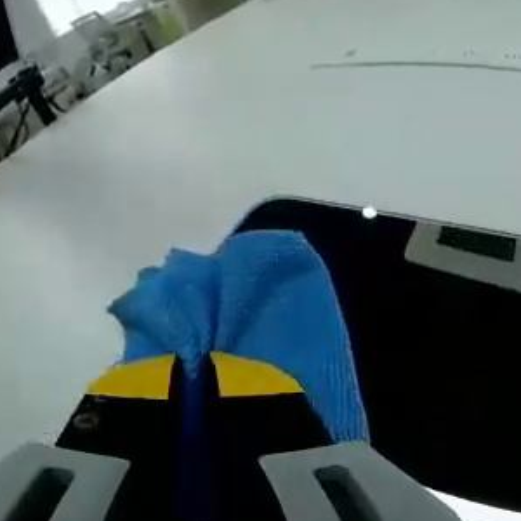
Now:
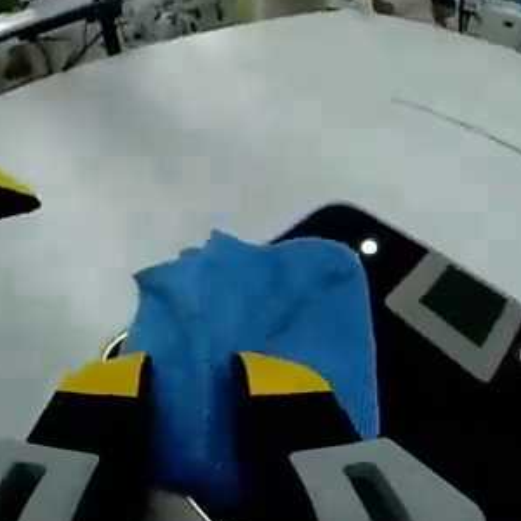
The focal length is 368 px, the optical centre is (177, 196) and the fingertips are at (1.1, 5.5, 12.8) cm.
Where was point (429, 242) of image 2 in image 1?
[380, 207]
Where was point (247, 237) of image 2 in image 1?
[202, 249]
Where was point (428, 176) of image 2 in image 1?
[364, 132]
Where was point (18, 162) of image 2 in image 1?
out of view
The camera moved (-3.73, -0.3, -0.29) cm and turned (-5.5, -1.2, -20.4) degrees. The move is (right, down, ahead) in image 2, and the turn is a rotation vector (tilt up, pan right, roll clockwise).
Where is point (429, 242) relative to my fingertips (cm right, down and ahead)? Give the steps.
Same point in image 1: (380, 207)
Lens distortion: too large to triangulate
Estimated depth: about 16.9 cm
Right of the camera: about 14.1 cm
Down from the camera: about 2.6 cm
Offset = (right, down, depth) - fingertips = (14.1, 2.6, 16.9) - (1.1, 5.5, 12.8) = (13.0, -2.9, 4.1) cm
Between the fingers? no
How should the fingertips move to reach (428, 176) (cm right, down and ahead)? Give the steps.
Same point in image 1: (364, 132)
Lens distortion: too large to triangulate
Estimated depth: about 21.5 cm
Right of the camera: about 17.7 cm
Down from the camera: about -1.4 cm
Offset = (right, down, depth) - fingertips = (17.7, -1.4, 21.5) - (1.1, 5.5, 12.8) = (16.6, -6.9, 8.7) cm
Between the fingers? no
